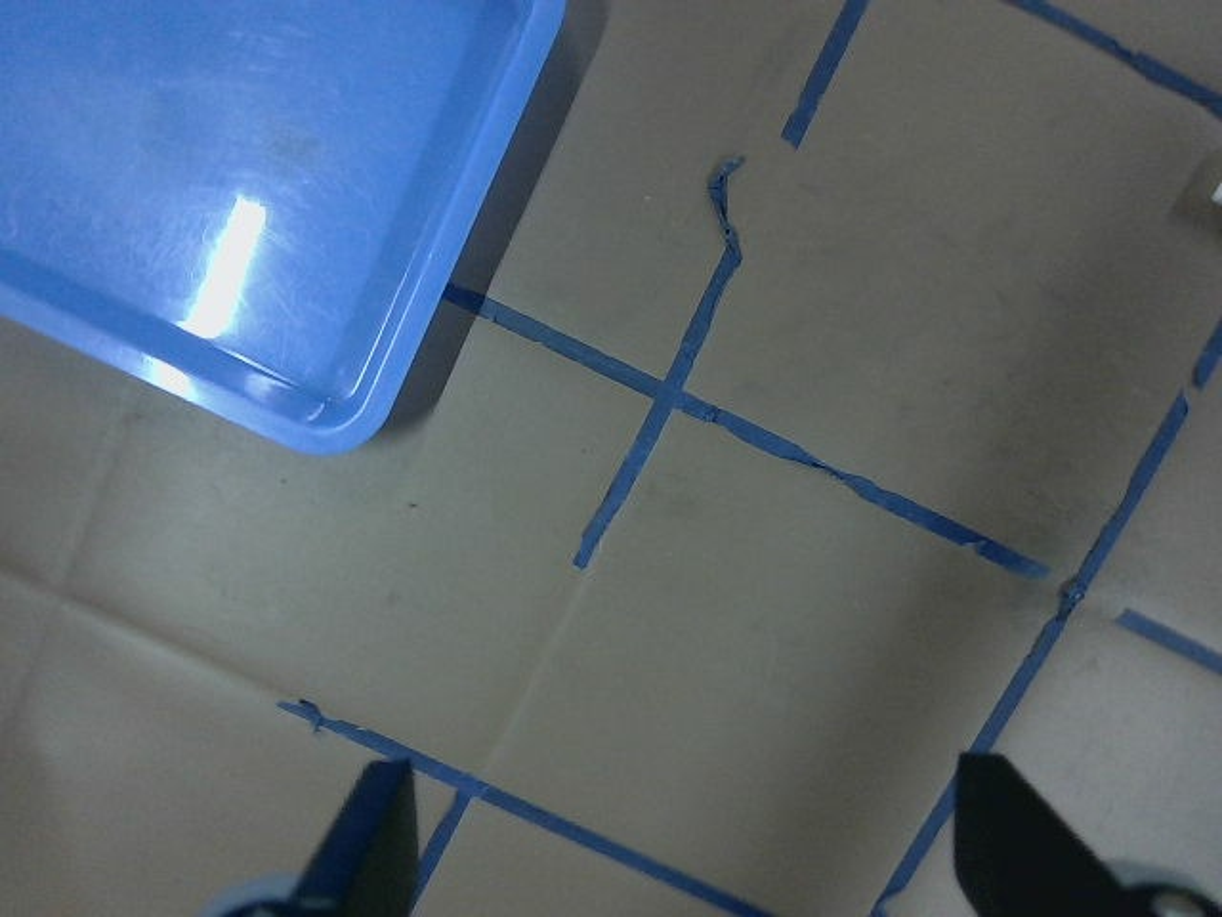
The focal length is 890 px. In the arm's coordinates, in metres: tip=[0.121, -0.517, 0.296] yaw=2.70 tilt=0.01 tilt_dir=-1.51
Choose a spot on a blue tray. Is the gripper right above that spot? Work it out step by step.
Blue tray: at (243, 186)
Going straight down, the gripper lands at: (642, 510)
Gap right in the image ≈ -0.192 m
Gap up in the image ≈ 0.168 m
Image right, in the arm's axes = (cos(yaw), sin(yaw)) = (cos(2.70), sin(2.70)) = (-0.904, 0.427)
Image up, in the arm's axes = (-sin(yaw), cos(yaw)) = (-0.427, -0.904)
Move = gap right * image right + gap up * image up = -0.192 * (-0.904, 0.427) + 0.168 * (-0.427, -0.904) = (0.102, -0.234) m
Goal = tip + move = (0.121, -0.517) + (0.102, -0.234) = (0.223, -0.751) m
Length of the move = sqrt(0.102^2 + (-0.234)^2) = 0.255 m
Lined up (within 0.02 m)? 0.255 >= 0.02, so no
